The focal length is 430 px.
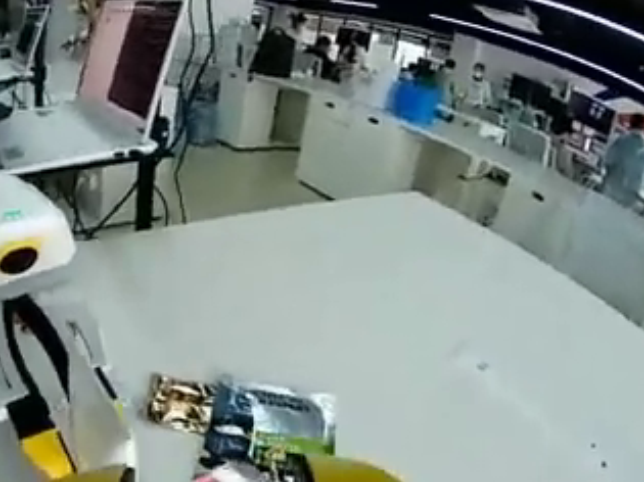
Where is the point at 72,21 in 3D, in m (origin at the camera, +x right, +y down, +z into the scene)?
(-2.175, -2.144, 3.159)

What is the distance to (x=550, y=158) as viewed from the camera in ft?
9.981

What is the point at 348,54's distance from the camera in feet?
15.485

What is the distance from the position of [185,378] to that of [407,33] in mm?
5502

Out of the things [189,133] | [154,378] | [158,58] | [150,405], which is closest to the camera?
[150,405]

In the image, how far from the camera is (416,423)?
40.9cm

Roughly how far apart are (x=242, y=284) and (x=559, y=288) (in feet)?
2.297

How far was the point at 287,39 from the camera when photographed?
351.3 cm

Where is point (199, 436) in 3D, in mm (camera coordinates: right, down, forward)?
(-99, 167, 328)

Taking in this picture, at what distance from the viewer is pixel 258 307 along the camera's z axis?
524 mm

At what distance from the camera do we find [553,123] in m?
4.304

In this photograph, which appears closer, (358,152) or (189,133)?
(358,152)

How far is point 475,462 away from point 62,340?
0.389 metres

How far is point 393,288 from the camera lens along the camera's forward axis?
2.156ft

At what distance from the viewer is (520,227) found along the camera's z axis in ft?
6.943

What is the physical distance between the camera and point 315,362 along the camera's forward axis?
0.459 meters

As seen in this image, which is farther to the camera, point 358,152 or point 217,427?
point 358,152

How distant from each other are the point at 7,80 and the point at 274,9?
14.811 feet

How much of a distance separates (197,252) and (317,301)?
19.1 cm

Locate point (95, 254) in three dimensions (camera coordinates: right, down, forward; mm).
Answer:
(-309, 16, 533)

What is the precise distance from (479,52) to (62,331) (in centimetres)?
562.4

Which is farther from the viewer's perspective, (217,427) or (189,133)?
(189,133)

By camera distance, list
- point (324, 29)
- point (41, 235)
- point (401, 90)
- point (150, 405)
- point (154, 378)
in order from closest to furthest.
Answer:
point (41, 235) → point (150, 405) → point (154, 378) → point (401, 90) → point (324, 29)
